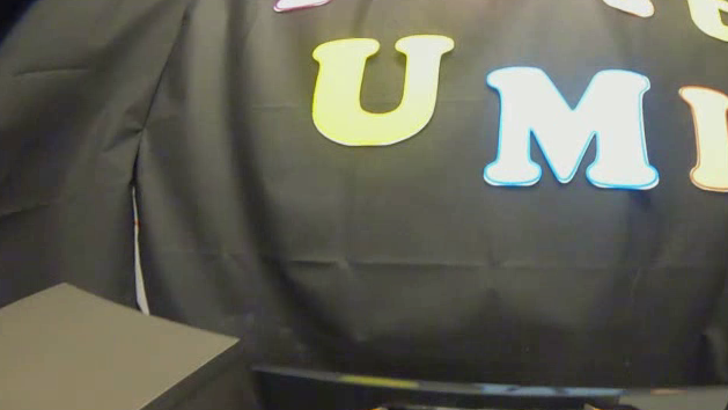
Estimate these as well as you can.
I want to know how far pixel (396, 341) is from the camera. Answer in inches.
About 29.4 inches from the camera.

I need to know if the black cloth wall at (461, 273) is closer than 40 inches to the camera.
yep

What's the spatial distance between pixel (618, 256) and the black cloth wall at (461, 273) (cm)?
Around 32.5 centimetres, point to point.

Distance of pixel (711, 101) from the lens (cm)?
About 56.8 centimetres from the camera.

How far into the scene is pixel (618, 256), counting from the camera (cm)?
Close to 61.4 centimetres.

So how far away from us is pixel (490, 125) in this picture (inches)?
Pixel (490, 125) sits about 28.6 inches away.

